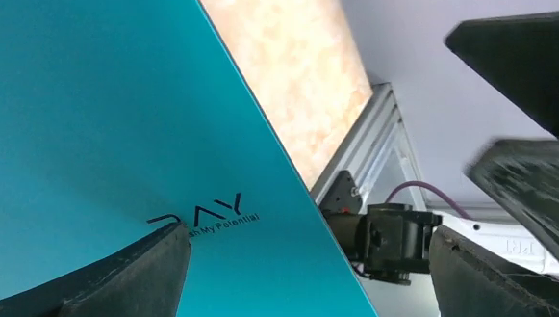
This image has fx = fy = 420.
Pixel <417, 124> has a depth from the camera of 74.6 cm.
The camera's distance to pixel <55, 242> comes out to 15.7 cm.
Comparing how far pixel <463, 221> and pixel <262, 190> are from the camera, the nearer is pixel <262, 190>.
The camera's distance to pixel <457, 53> comes out to 18.3 cm.
Pixel <410, 13> sits 62.7 cm from the camera.
The depth of pixel <157, 250> is 12.1 cm.
